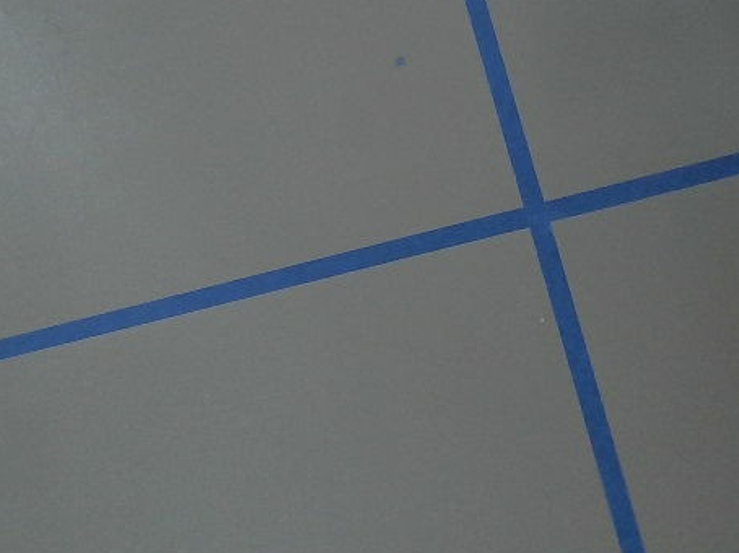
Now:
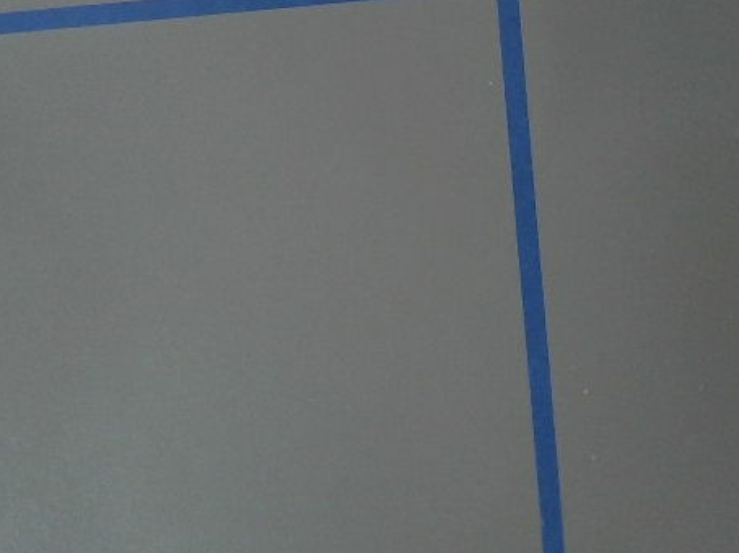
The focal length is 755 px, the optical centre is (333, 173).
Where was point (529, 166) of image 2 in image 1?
[598, 398]
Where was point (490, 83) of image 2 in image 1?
[542, 320]
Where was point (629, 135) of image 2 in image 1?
[692, 352]
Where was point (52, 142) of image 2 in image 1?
[130, 438]
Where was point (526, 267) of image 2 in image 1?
[616, 504]
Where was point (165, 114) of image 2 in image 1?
[232, 396]
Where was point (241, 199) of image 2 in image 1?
[317, 471]
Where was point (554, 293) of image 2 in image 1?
[650, 528]
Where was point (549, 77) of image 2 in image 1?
[599, 305]
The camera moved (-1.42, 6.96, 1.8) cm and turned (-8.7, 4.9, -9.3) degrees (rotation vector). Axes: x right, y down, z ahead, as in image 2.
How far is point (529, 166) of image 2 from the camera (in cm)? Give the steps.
Same point in image 1: (598, 398)
Lens distortion: small
Corrected for the turn = (598, 398) rotated by (8.7, -4.9, 9.3) degrees = (491, 306)
Disparity in y = 306 - 166 = 140 px
Pixels from centre = 306 - 173 = 133 px
Depth = (focal length * move down - pixels from centre * move ahead) / disparity = (755 * 6.96 - 133 * 1.8) / 140 = (5254.8 - 239.4) / 140 = 5015.4 / 140 = 35.8 cm
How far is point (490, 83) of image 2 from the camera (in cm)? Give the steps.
Same point in image 1: (542, 320)
Lens distortion: small
Corrected for the turn = (542, 320) rotated by (8.7, -4.9, 9.3) degrees = (454, 228)
Disparity in y = 228 - 83 = 145 px
Pixels from centre = 228 - 173 = 55 px
Depth = (focal length * move down - pixels from centre * move ahead) / disparity = (755 * 6.96 - 55 * 1.8) / 145 = (5254.8 - 99) / 145 = 5155.8 / 145 = 35.6 cm
